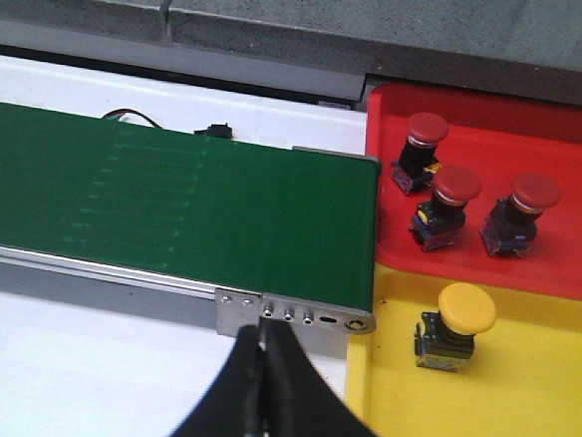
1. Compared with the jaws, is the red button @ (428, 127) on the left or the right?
Right
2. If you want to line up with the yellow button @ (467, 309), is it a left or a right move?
Right
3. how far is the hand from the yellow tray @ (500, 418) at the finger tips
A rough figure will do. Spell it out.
Three hundred twenty-one millimetres
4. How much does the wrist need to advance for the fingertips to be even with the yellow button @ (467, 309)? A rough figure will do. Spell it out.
One hundred ninety-four millimetres
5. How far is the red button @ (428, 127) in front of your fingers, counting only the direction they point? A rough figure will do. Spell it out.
Three hundred fifty-two millimetres
